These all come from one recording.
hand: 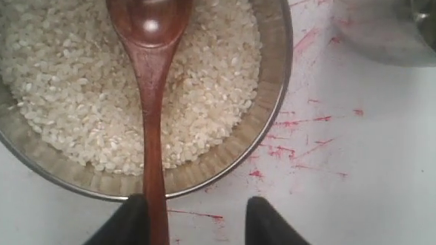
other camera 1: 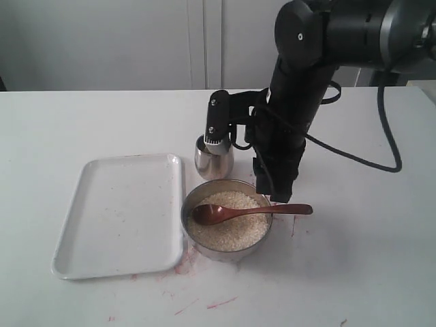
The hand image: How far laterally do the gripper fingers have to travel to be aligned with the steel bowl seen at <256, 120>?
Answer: Close to 3.1 cm to the right.
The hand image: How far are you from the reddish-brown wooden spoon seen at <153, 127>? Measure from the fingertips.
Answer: 6.9 cm in a straight line.
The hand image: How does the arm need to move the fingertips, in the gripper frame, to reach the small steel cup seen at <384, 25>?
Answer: The small steel cup seen at <384, 25> is 9.5 cm to the right, 6.2 cm up and 9.0 cm forward.
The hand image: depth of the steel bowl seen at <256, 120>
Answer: It's roughly 18.3 cm from the lens.
